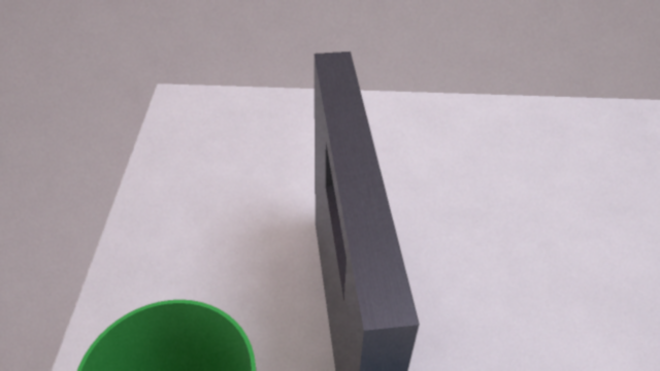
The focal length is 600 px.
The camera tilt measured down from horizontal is 47 degrees.
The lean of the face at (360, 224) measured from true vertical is 90 degrees.
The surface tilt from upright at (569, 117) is 90 degrees.
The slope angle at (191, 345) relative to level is 89 degrees.
